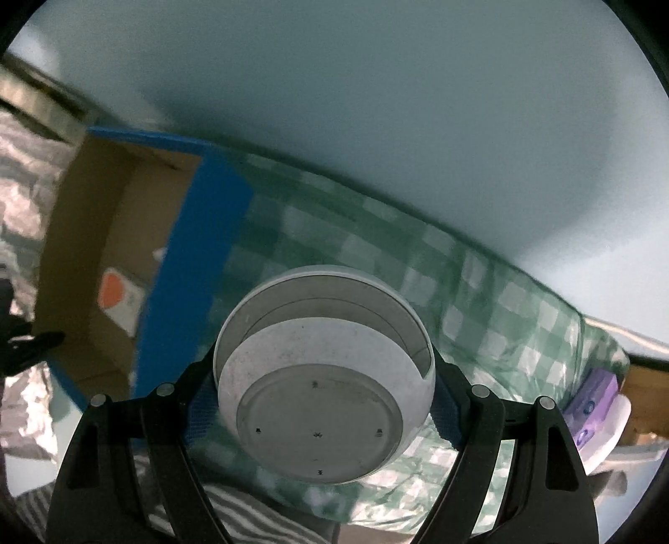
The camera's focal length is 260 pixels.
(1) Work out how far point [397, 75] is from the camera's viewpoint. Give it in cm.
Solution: 9.8
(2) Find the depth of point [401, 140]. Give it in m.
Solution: 0.151
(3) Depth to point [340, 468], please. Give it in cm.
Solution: 6.7
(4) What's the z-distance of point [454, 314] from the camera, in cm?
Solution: 23.6
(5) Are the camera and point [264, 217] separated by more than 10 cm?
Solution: yes
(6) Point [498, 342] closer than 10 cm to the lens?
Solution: no
